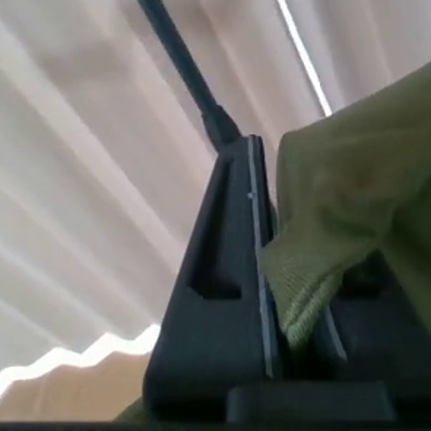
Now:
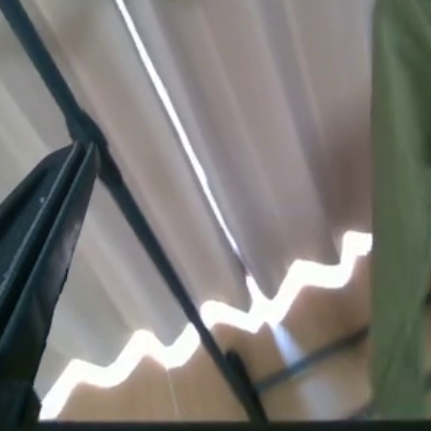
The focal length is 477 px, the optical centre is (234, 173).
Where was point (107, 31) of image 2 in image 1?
[256, 6]
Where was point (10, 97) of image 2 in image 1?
[161, 71]
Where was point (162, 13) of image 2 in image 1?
out of view
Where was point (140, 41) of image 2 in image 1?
[290, 16]
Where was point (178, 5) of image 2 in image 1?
out of view
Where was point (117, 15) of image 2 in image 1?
out of view
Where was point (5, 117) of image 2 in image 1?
[155, 90]
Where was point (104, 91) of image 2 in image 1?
[250, 67]
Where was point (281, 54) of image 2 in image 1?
out of view
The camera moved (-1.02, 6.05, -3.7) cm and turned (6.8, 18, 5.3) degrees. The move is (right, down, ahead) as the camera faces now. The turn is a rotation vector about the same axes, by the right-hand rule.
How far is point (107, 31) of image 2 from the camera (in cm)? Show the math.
In image 1: (256, 6)
Lens distortion: small
With the camera's turn undone = (256, 6) rotated by (-6.8, -18, -5.3) degrees = (92, 68)
Disparity in y = 68 - 31 = 37 px
Pixels from centre = 68 - 173 = -105 px
Depth = (focal length * move down - pixels from centre * move ahead) / disparity = (477 * 6.05 - (-105) * (-3.7)) / 37 = (2885.85 - 388.5) / 37 = 2497.35 / 37 = 67.5 cm
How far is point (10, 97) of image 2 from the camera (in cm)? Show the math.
In image 1: (161, 71)
Lens distortion: small
With the camera's turn undone = (161, 71) rotated by (-6.8, -18, -5.3) degrees = (-11, 137)
Disparity in y = 137 - 97 = 40 px
Pixels from centre = 137 - 173 = -36 px
Depth = (focal length * move down - pixels from centre * move ahead) / disparity = (477 * 6.05 - (-36) * (-3.7)) / 40 = (2885.85 - 133.2) / 40 = 2752.65 / 40 = 68.8 cm
